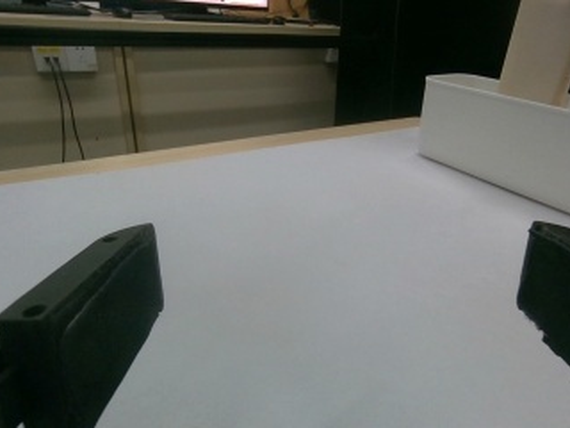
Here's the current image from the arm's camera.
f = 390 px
<question>Depth estimate for the point at (84, 229), please. Tell me briefly.</question>
<answer>Looks like 29.8 cm.</answer>
<question>What's the camera depth reading for the point at (412, 161)? Tell me briefly.</question>
<answer>The point at (412, 161) sits about 46.6 cm away.</answer>
<question>What's the distance to the point at (460, 259) from the camera position? Tell me briefly.</question>
<answer>The point at (460, 259) sits about 28.9 cm away.</answer>
<question>From the camera, how far is the point at (389, 150)? Tell me briefly.</question>
<answer>About 49.5 cm from the camera.</answer>
<question>How far into the scene is the point at (469, 184), counting from the camera? Tell me briefly.</question>
<answer>Depth: 41.6 cm.</answer>
